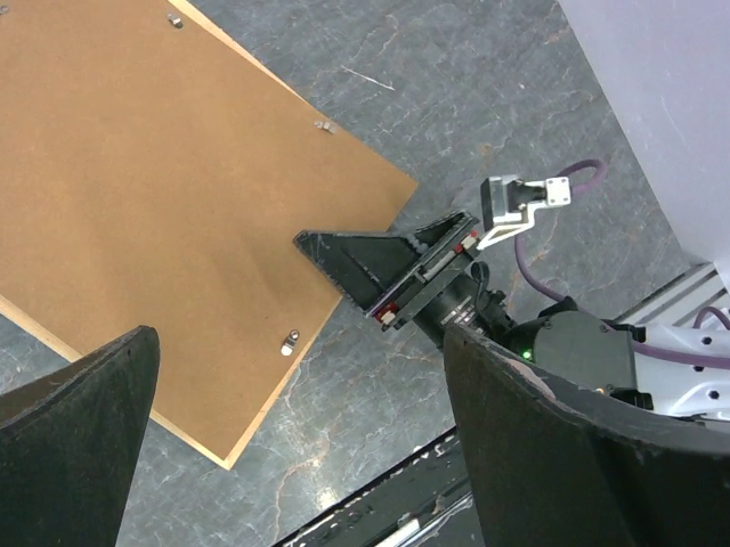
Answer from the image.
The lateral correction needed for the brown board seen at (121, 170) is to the left.
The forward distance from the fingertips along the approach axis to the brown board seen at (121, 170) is 275 mm.
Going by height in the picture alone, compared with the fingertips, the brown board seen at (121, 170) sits higher.
